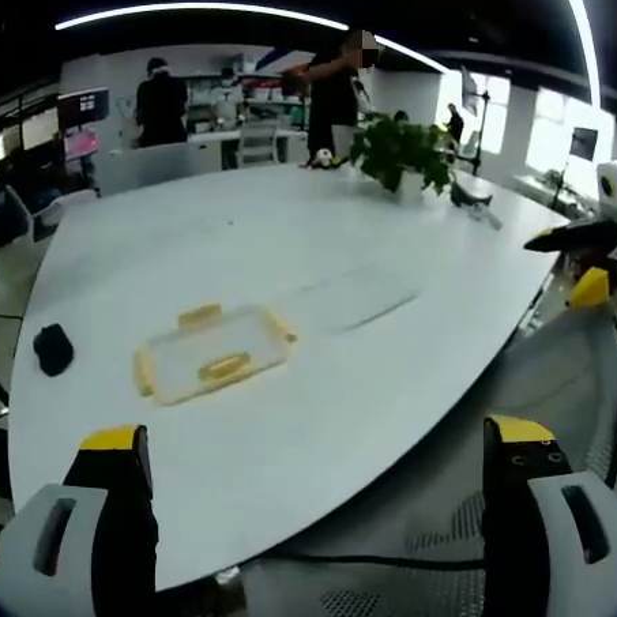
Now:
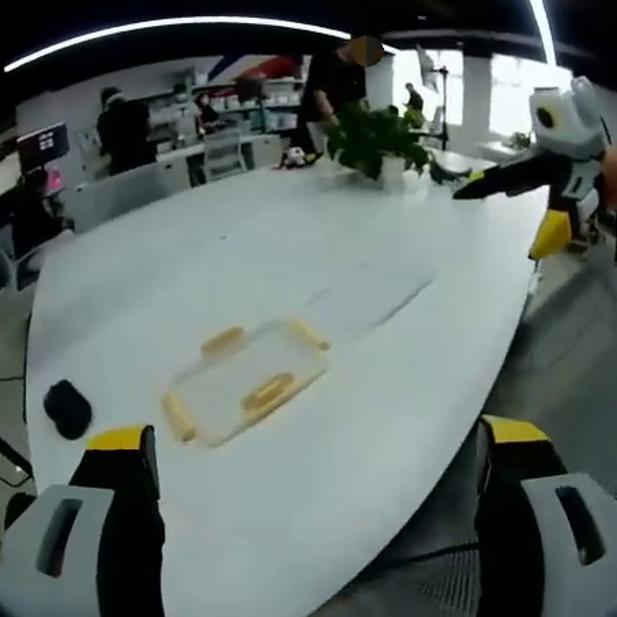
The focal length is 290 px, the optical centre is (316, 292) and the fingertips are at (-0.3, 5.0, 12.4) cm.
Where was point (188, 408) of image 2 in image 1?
[153, 369]
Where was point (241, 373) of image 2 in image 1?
[207, 347]
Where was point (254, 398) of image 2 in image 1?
[208, 369]
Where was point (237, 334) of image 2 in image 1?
[214, 311]
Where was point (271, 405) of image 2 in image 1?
[228, 379]
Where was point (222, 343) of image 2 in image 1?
[199, 317]
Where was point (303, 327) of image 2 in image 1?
[273, 317]
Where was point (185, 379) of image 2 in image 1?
[158, 344]
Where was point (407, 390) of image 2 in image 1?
[362, 392]
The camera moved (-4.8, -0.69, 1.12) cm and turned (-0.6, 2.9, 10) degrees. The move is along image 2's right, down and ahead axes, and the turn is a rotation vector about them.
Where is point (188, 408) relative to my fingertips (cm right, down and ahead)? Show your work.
Same point in image 1: (153, 369)
Lens distortion: too large to triangulate
Estimated depth ≈ 28.0 cm
Right of the camera ≈ -14.3 cm
Down from the camera ≈ 13.0 cm
From the fingertips = (right, down, depth) - fingertips = (-14.3, 13.0, 28.0) - (-0.3, 5.0, 12.4) = (-14.0, 8.0, 15.6) cm
Is that point where the fingertips would close? no
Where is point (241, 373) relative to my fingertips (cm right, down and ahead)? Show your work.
Same point in image 1: (207, 347)
Lens distortion: too large to triangulate
Estimated depth ≈ 32.2 cm
Right of the camera ≈ -8.8 cm
Down from the camera ≈ 9.6 cm
From the fingertips = (right, down, depth) - fingertips = (-8.8, 9.6, 32.2) - (-0.3, 5.0, 12.4) = (-8.5, 4.6, 19.8) cm
Is that point where the fingertips would close? no
